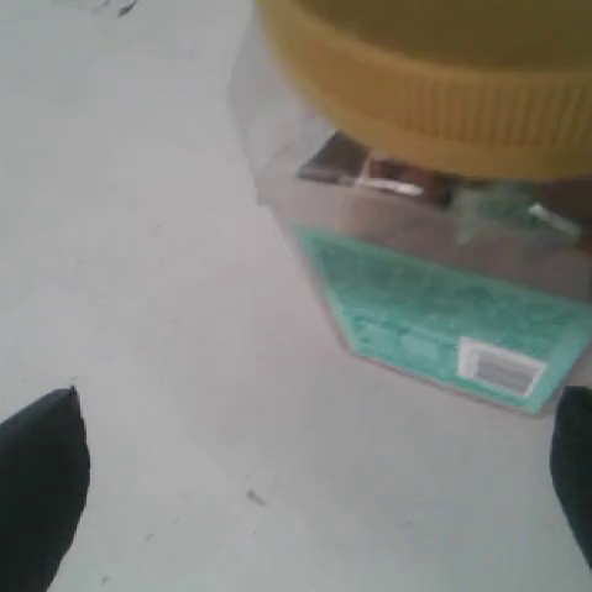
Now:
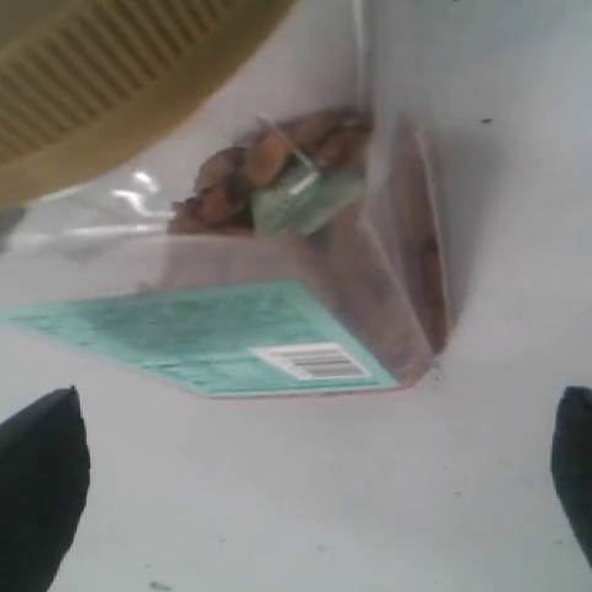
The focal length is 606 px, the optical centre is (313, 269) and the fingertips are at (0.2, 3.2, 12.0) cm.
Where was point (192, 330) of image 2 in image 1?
[441, 306]
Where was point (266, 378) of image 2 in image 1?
[431, 362]
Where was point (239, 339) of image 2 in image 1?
[468, 328]
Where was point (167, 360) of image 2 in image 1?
[377, 315]
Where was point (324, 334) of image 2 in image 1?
[550, 354]
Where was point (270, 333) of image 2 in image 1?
[503, 335]
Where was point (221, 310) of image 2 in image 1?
[495, 305]
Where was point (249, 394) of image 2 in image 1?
[391, 365]
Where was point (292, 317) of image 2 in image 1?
[546, 332]
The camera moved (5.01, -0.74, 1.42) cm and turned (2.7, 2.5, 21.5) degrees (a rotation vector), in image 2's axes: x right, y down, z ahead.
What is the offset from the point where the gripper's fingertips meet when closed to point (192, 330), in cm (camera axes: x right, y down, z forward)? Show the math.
Match in image 1: (441, 306)
Lens distortion: small
With the camera's turn undone = (441, 306) rotated by (-2.7, -2.5, -21.5) degrees = (424, 289)
Parallax in x = 424 − 192 = 232 px
Pixels from centre = 424 − 313 = 111 px
Depth = (focal length × move right − pixels from centre × move ahead) ÷ parallax = (606 × 5.01 − 111 × 1.42) ÷ 232 = (3036.06 − 157.62) ÷ 232 = 2878.44 ÷ 232 = 12.4 cm
Right of the camera = (x − centre x) × depth ÷ focal length = (192 − 313) × 12.4 ÷ 606 = -2.5 cm
Down from the camera = (y − centre y) × depth ÷ focal length = (330 − 269) × 12.4 ÷ 606 = 1.2 cm
Offset = (right, down, depth) − fingertips = (-2.5, 1.2, 12.4) − (0.2, 3.2, 12.0) = (-2.7, -2.0, 0.4) cm
Would the fingertips close on that exact spot? maybe
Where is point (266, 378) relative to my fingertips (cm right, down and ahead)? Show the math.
Match in image 1: (431, 362)
Lens distortion: small
With the camera's turn undone = (431, 362) rotated by (-2.7, -2.5, -21.5) degrees = (436, 345)
Parallax in x = 436 − 266 = 170 px
Pixels from centre = 436 − 313 = 123 px
Depth = (focal length × move right − pixels from centre × move ahead) ÷ parallax = (606 × 5.01 − 123 × 1.42) ÷ 170 = (3036.06 − 174.66) ÷ 170 = 2861.4 ÷ 170 = 16.8 cm
Right of the camera = (x − centre x) × depth ÷ focal length = (266 − 313) × 16.8 ÷ 606 = -1.3 cm
Down from the camera = (y − centre y) × depth ÷ focal length = (378 − 269) × 16.8 ÷ 606 = 3.0 cm
Offset = (right, down, depth) − fingertips = (-1.3, 3.0, 16.8) − (0.2, 3.2, 12.0) = (-1.5, -0.2, 4.8) cm
Would the fingertips close on that exact spot? no
